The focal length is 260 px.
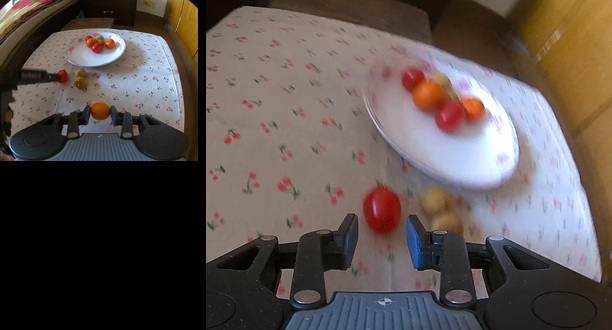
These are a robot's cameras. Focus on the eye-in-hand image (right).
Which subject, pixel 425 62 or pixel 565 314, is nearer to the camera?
pixel 565 314

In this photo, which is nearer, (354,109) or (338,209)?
(338,209)

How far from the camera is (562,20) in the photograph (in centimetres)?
81.6

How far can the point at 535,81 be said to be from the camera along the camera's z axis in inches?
38.97

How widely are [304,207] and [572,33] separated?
3.610ft

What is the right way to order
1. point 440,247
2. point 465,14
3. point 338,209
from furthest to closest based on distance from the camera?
point 465,14
point 338,209
point 440,247

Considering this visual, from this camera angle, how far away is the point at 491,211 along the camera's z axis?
25.7cm

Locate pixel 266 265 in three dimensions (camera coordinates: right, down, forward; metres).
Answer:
(-0.047, 0.034, 0.072)

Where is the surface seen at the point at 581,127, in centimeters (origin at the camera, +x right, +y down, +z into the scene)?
(60.5, -12.6, 74.3)

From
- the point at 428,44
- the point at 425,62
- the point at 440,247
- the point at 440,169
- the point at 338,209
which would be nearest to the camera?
the point at 440,247

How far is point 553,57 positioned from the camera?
2.911 feet

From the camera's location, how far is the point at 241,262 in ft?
0.239

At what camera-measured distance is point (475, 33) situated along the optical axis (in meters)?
1.161

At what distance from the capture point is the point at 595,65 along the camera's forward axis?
68.2 cm

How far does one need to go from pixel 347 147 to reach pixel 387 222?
8.1 centimetres

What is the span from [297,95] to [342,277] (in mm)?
178

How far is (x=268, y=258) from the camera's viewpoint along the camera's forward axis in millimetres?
75

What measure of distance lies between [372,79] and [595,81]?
83.9 cm

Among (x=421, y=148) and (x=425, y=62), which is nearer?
(x=421, y=148)

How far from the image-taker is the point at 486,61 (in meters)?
1.042

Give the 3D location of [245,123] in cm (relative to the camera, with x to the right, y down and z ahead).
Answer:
(-14.3, -3.7, 19.2)

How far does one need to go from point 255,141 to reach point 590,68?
99.6cm

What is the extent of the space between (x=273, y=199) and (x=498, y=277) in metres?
0.163
